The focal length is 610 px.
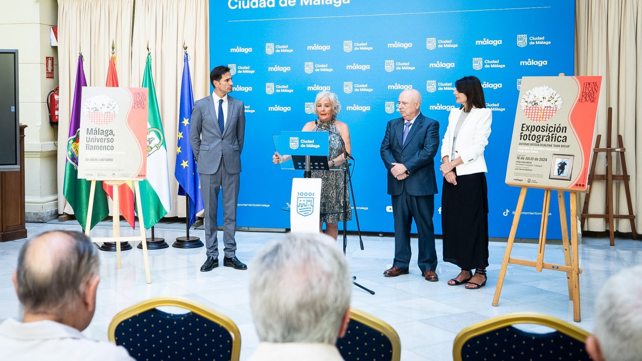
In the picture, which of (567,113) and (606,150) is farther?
(606,150)

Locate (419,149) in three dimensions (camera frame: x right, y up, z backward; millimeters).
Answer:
(839, 264, -5211)

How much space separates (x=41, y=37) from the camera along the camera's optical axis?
27.6 feet

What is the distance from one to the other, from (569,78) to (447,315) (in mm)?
1822

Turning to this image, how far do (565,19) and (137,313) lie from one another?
612 centimetres

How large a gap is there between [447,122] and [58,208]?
5.49m

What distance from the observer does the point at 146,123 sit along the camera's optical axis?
5.39 metres

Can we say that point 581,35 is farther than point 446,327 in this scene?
Yes

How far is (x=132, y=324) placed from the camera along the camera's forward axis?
1.94m

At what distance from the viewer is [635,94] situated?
6777mm

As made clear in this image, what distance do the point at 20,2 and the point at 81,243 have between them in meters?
8.11

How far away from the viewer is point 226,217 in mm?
5758

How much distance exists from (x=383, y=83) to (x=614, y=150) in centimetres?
266

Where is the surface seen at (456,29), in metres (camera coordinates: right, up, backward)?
(1.54, 1.72, -6.99)

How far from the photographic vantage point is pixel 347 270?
135 cm

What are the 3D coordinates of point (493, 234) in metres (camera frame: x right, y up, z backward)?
(1.98, -0.62, -7.04)

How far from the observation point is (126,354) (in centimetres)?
137

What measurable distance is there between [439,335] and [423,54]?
4123mm

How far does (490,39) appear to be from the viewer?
6.89 metres

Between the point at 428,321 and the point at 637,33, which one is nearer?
the point at 428,321

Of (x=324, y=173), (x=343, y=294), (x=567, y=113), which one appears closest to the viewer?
(x=343, y=294)

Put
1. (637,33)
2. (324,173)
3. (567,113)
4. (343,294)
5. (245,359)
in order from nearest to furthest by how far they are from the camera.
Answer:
(343,294), (245,359), (567,113), (324,173), (637,33)

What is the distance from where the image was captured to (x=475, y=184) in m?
4.86
